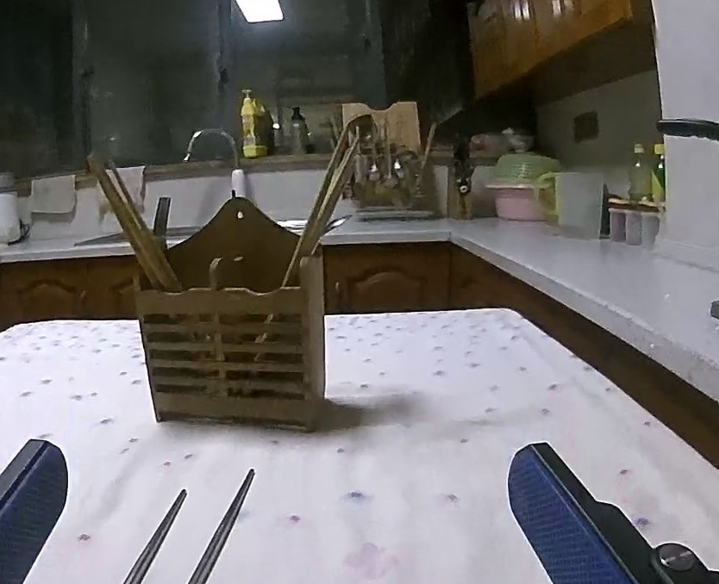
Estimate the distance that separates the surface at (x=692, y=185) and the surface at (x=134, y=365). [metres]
Straight line: 0.93 metres.
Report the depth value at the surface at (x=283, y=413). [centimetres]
It's 42 centimetres away.
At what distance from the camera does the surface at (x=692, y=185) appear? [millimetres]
Roughly 798 millimetres.
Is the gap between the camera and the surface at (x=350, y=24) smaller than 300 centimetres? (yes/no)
yes
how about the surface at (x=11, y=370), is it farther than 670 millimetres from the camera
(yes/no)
no
